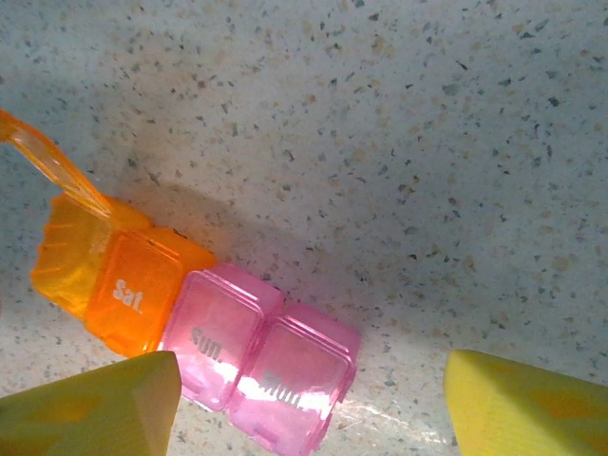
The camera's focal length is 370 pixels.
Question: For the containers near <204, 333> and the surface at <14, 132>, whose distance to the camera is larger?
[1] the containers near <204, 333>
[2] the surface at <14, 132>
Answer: [1]

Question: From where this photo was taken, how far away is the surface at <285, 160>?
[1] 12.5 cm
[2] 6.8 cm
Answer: [1]

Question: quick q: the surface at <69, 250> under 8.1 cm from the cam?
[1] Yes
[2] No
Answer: [2]

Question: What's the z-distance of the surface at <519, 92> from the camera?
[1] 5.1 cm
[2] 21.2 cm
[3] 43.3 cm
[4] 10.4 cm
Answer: [4]

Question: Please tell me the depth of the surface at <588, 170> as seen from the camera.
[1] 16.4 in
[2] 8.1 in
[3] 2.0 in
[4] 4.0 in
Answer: [4]

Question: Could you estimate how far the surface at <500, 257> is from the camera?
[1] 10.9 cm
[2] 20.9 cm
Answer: [1]

